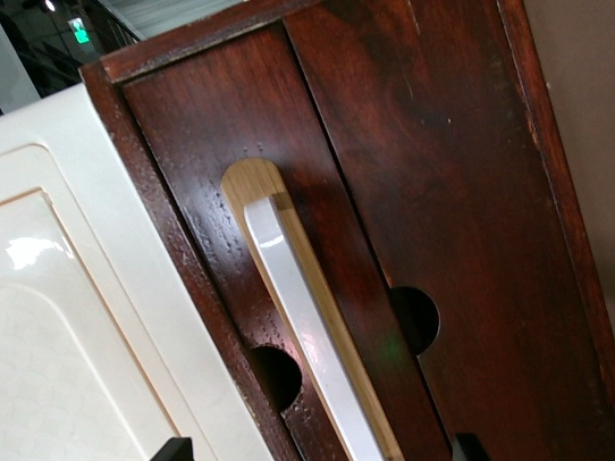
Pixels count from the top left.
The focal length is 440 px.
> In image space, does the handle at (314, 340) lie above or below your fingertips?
Above
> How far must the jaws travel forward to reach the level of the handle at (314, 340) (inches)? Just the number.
1.7
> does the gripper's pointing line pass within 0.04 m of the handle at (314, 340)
Yes
